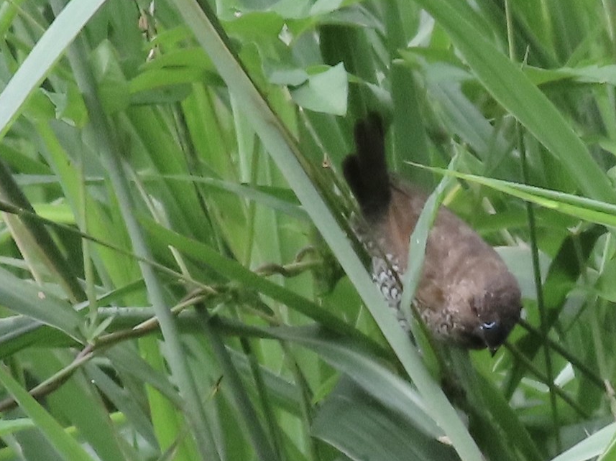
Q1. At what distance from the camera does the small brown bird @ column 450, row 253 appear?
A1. Roughly 53.5 centimetres.

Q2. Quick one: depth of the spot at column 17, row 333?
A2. It's 46.9 centimetres away.

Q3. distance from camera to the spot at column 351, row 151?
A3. The depth is 51.2 centimetres.

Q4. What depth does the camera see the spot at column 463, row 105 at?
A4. Approximately 51.8 centimetres.

